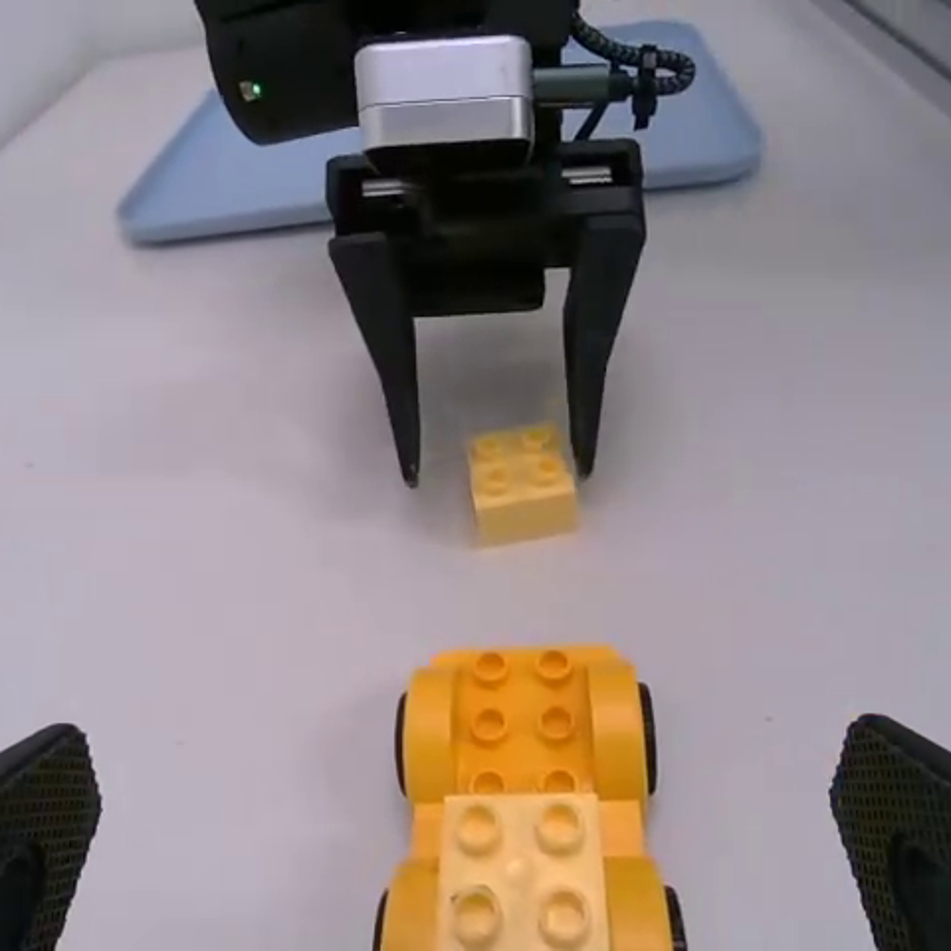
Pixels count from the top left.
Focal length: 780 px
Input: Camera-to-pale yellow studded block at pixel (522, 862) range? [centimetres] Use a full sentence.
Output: The pale yellow studded block at pixel (522, 862) sits 14.8 centimetres from the camera.
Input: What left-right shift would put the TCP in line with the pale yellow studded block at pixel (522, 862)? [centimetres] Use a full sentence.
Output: The lateral shift required before the jaws line up with the pale yellow studded block at pixel (522, 862) is 1.1 centimetres to the right.
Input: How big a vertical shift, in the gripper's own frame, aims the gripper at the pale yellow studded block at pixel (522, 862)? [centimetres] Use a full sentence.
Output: The gripper's vertical error to the pale yellow studded block at pixel (522, 862), expressed in its own frame, is 5.8 centimetres down.
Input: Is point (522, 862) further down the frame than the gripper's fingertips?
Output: Yes.
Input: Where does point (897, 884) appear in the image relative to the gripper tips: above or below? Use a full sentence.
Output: Point (897, 884) appears below the gripper tips in the image.
